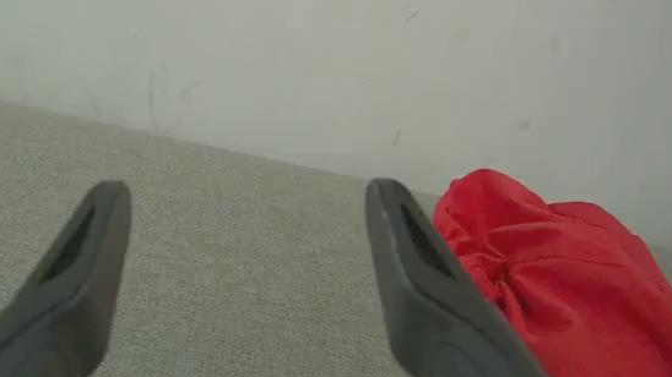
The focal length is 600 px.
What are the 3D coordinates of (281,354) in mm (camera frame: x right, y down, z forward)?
(-27, 78, 295)

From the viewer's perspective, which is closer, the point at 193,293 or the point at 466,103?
the point at 193,293

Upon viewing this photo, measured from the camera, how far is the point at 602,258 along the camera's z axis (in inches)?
13.20

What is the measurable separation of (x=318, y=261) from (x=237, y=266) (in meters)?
0.05

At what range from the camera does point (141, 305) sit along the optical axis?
0.30m

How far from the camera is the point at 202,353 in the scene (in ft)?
0.92

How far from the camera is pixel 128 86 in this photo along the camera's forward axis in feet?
1.98

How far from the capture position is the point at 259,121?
633 mm

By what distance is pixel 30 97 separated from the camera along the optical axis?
1.970ft

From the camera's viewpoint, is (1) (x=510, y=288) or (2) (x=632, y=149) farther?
(2) (x=632, y=149)

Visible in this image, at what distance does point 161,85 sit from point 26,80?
0.466ft

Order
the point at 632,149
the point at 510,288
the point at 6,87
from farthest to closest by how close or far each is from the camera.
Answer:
the point at 632,149 > the point at 6,87 > the point at 510,288

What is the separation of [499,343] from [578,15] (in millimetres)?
590

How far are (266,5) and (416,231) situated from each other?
1.687ft

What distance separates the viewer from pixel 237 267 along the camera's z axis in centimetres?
34.2

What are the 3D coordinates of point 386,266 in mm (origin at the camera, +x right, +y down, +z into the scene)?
(7, 11, 91)

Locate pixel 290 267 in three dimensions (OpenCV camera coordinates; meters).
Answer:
(-0.028, 0.045, 0.355)

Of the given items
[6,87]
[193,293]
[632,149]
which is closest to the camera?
[193,293]

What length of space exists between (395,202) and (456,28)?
531mm

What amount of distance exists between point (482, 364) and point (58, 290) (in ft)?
0.17

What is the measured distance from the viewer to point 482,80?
24.50 inches

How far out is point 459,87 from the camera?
0.62 meters
